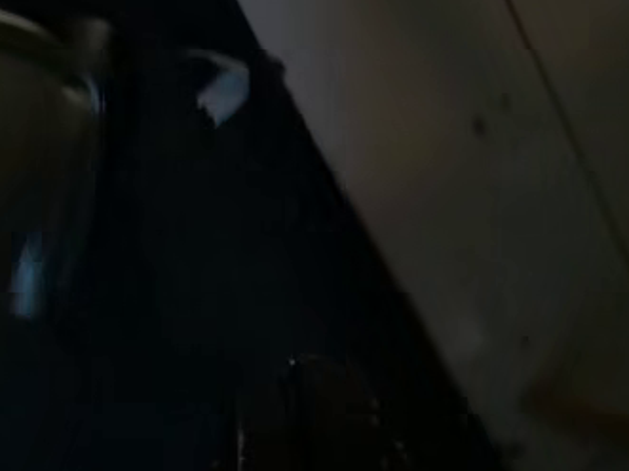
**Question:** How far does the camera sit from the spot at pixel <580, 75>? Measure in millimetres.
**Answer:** Approx. 630mm

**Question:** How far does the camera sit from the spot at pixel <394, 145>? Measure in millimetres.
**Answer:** Approx. 613mm

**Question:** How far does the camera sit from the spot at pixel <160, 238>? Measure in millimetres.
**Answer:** Approx. 599mm

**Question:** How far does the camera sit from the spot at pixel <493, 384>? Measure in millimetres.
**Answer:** Approx. 674mm

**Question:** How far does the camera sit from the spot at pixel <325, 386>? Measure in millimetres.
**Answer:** Approx. 90mm

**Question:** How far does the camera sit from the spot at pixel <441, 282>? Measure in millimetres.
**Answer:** Approx. 644mm

